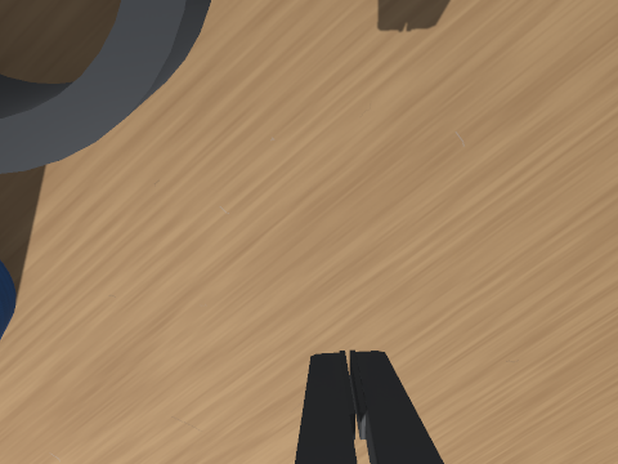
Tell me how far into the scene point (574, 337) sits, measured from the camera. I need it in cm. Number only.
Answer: 20.6
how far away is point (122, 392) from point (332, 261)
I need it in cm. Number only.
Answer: 9.5
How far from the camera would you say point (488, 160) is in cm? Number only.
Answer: 17.5
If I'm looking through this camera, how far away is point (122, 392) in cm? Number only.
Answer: 20.5
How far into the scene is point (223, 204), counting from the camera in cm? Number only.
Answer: 17.6
